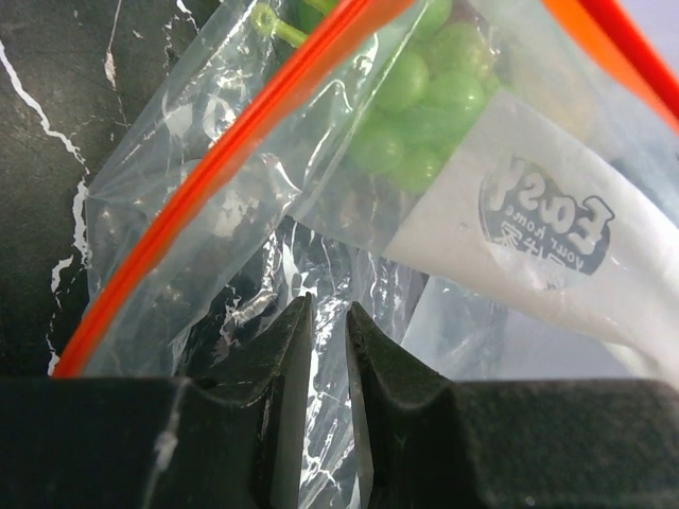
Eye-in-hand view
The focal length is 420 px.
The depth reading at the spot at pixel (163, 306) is 11.0 cm.
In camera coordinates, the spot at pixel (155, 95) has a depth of 9.8 cm.
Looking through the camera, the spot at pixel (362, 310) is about 12.6 cm away.
